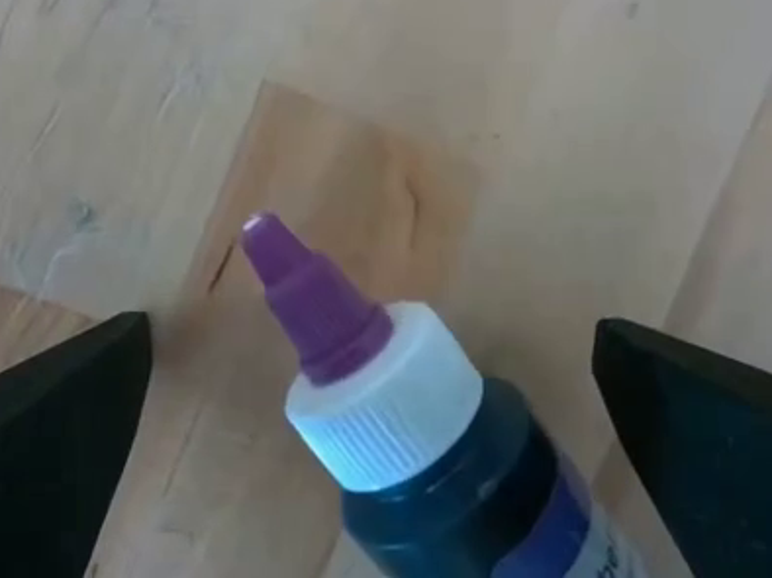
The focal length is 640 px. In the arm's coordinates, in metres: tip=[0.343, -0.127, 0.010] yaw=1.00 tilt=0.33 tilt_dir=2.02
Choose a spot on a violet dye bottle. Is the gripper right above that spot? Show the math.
Violet dye bottle: at (439, 441)
Where the gripper would land: (376, 341)
Gap right in the image ≈ 0.001 m
Gap up in the image ≈ -0.008 m
Image right, in the arm's axes = (cos(yaw), sin(yaw)) = (cos(1.00), sin(1.00)) = (0.540, 0.841)
Image up, in the arm's axes = (-sin(yaw), cos(yaw)) = (-0.841, 0.540)
Move = gap right × image right + gap up × image up = 0.001 × (0.540, 0.841) + (-0.008) × (-0.841, 0.540) = (0.007, -0.003) m
Target = tip + move = (0.343, -0.127) + (0.007, -0.003) = (0.350, -0.130) m
Distance to move = √(0.007² + (-0.003)²) = 0.008 m
Lined up (within 0.02 m)? 0.008 < 0.02, so yes
